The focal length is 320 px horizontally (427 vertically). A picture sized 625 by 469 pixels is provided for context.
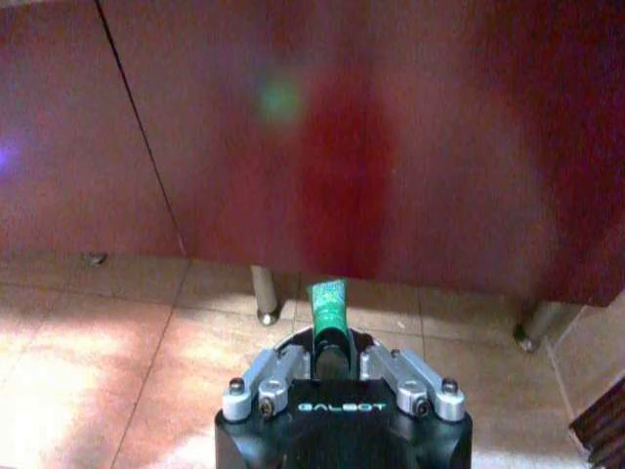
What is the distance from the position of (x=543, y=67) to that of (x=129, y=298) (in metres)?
0.894

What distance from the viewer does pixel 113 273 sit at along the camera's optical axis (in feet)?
2.777

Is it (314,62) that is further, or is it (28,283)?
(28,283)

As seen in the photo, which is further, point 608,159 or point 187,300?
point 187,300

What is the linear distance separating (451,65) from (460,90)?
0.027 m

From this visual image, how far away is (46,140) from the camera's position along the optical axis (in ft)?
1.615

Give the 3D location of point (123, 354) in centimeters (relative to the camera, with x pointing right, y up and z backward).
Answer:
(-44.2, -19.5, -72.7)

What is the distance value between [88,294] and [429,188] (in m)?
0.845

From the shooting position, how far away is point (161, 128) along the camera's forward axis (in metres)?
0.456

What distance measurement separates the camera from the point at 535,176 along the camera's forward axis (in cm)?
42.6

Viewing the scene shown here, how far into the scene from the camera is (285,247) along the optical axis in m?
0.563

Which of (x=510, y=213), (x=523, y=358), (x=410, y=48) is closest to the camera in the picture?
(x=410, y=48)

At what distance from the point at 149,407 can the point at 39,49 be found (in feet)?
1.706

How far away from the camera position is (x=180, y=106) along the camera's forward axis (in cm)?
43.2

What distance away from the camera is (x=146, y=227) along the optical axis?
1.889ft

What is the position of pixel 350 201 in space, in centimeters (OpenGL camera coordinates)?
(5.4, 4.6, -48.8)

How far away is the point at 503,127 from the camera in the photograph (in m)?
0.394

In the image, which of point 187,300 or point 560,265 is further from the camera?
point 187,300

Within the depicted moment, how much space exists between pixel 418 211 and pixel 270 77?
26.0 centimetres

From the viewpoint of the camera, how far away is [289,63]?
38.4cm

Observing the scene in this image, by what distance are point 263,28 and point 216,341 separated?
55.0 cm

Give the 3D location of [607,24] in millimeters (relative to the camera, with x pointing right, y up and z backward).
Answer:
(299, 166, -323)

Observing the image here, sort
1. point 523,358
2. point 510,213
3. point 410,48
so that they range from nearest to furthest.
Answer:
point 410,48 < point 510,213 < point 523,358
